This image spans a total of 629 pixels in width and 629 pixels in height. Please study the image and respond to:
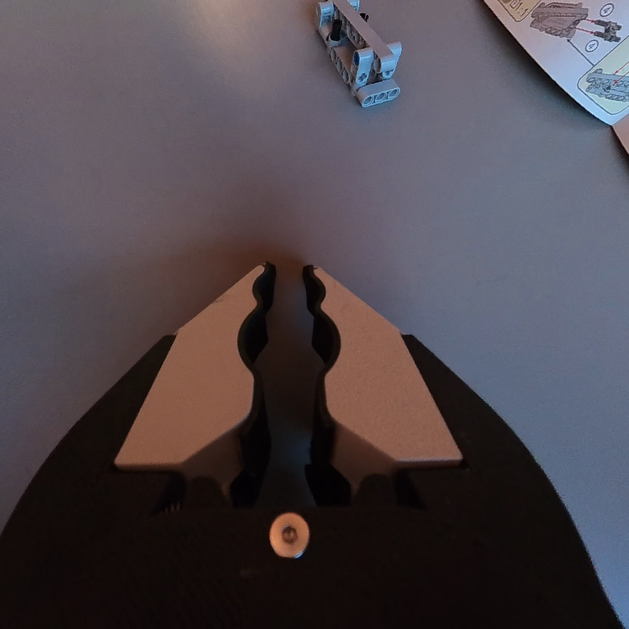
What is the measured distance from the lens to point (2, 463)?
122 millimetres

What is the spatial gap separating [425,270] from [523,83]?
14.1 cm

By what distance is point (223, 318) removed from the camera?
10.1cm

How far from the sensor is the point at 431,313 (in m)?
0.16

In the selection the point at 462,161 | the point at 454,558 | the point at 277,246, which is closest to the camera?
the point at 454,558

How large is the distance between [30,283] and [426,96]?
0.22m

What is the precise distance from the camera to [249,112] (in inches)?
6.88

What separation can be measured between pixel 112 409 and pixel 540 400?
0.16 metres

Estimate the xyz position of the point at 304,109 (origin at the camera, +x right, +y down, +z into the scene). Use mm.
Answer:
(-6, -112, 179)

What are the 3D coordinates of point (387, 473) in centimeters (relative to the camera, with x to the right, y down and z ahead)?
(1.3, 2.9, 6.6)

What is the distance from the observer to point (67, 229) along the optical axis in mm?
147

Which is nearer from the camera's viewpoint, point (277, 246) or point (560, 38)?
point (277, 246)

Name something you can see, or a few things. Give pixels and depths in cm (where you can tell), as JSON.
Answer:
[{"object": "small grey build", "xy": [356, 48]}, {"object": "booklet", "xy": [573, 4], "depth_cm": 17.7}]

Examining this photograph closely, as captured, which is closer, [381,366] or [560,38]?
[381,366]

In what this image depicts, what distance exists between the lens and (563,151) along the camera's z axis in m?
0.19

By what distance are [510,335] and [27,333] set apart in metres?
0.21

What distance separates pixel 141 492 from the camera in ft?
0.19

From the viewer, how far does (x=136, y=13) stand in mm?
182
